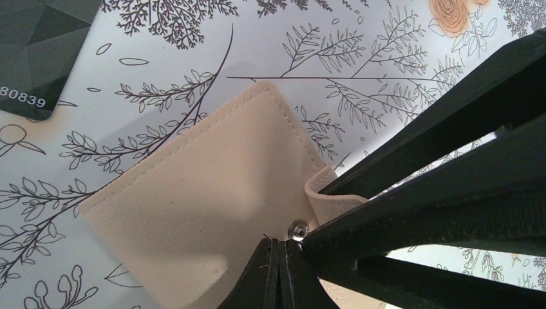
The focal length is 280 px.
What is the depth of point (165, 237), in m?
0.083
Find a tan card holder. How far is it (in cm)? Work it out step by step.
Position in the image: (221, 190)
Edge pixels: (129, 269), (310, 140)
Apparent size = √((310 - 129)² + (269 - 140)²) = 222 px
Physical size ≈ 7.2 cm
Distance = focal length · physical size / apparent size = 280 · 7.2 / 222 = 9.1 cm
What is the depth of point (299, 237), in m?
0.099
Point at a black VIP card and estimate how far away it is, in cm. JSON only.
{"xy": [44, 25], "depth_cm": 8.6}
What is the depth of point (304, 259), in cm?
7.5
